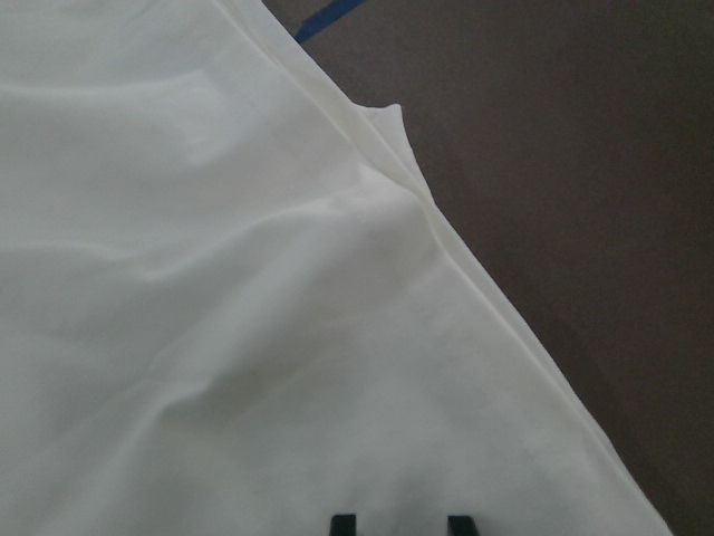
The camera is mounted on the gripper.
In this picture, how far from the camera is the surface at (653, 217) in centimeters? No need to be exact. 18
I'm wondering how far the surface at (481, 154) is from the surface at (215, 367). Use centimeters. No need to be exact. 12
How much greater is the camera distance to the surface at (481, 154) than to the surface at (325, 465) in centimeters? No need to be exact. 4
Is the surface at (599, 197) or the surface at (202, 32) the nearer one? surface at (599, 197)
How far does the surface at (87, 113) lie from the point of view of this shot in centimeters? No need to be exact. 22
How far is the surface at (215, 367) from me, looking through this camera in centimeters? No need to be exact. 17
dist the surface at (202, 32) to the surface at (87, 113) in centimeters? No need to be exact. 6
